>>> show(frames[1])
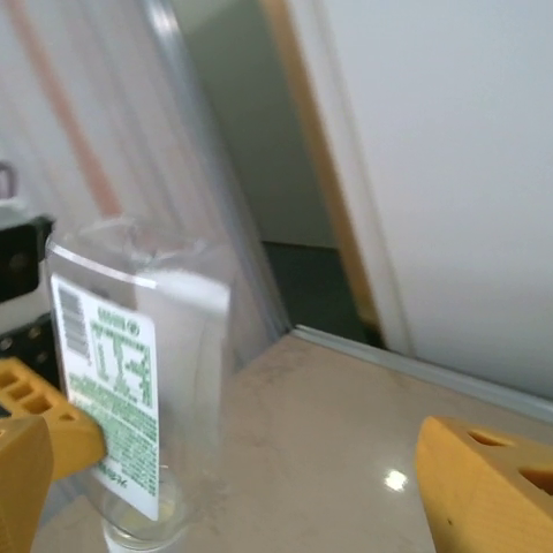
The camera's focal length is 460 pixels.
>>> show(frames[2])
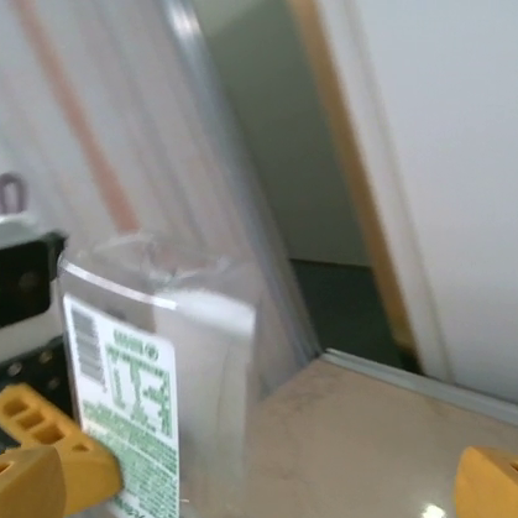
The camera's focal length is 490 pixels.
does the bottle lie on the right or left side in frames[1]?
Left

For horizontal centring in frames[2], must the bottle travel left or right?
Right

